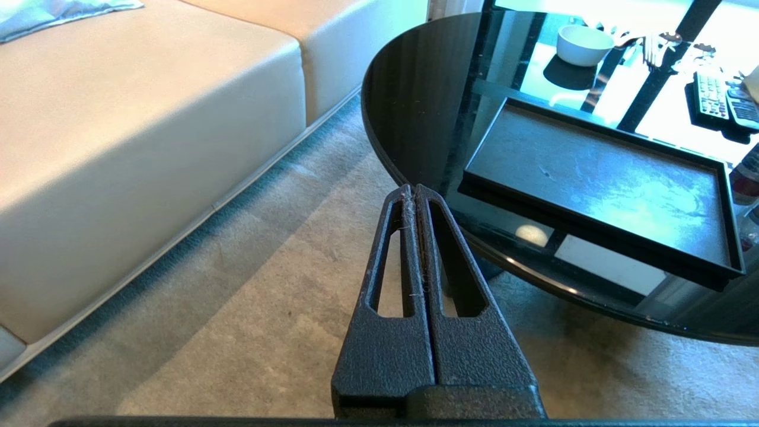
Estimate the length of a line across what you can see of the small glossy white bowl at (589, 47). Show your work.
True size ≈ 10.6 cm
Opposite edges: (557, 41), (608, 51)
Size in pixels = √((608 - 557)² + (51 - 41)²) = 52 px
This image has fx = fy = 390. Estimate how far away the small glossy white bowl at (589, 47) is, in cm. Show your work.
Depth = focal length · true size / size in pixels = 390 · 10.6 / 52 = 79.5 cm
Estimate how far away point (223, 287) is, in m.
0.924
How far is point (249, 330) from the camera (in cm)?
85.7
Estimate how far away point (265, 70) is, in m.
0.876
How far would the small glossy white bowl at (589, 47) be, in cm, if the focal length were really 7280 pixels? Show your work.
Depth = focal length · true size / size in pixels = 7280 · 10.6 / 52 = 1484.0 cm
